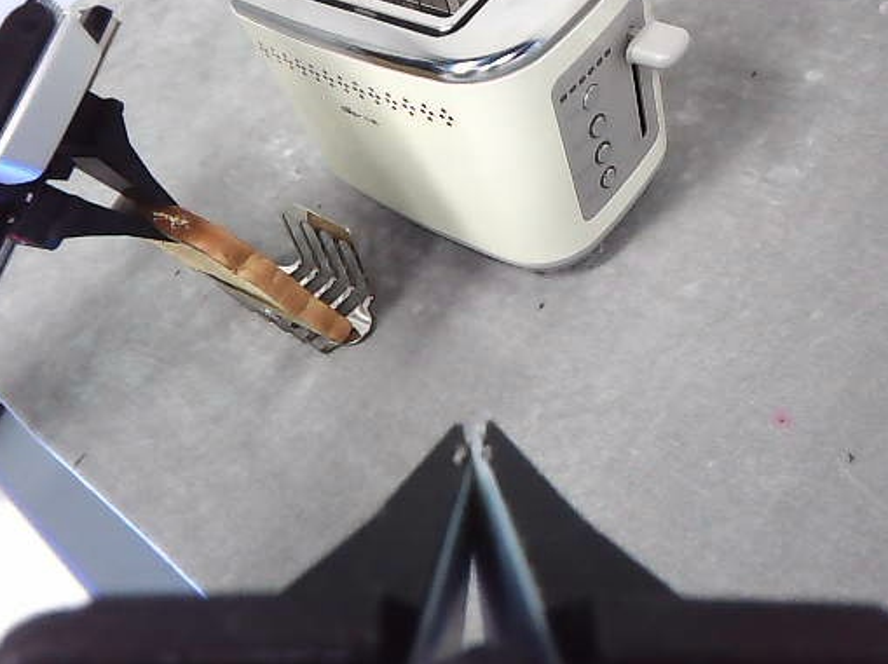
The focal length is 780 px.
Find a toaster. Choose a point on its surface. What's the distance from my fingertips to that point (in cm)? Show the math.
Where the fingertips would meet: at (480, 480), depth ≈ 12.3 cm
Toaster: at (457, 33), depth ≈ 38.2 cm
Ahead = object depth − fingertip depth = 38.2 − 12.3 = 25.9 cm
Right of the fingertips ≈ -0.9 cm
Down from the fingertips ≈ -15.5 cm
Total distance = √(ahead² + right² + down²) = √(25.9² + (-0.9)² + (-15.5)²) = 30.2 cm
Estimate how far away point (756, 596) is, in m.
0.37
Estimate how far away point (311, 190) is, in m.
0.63
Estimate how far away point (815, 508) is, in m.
0.39
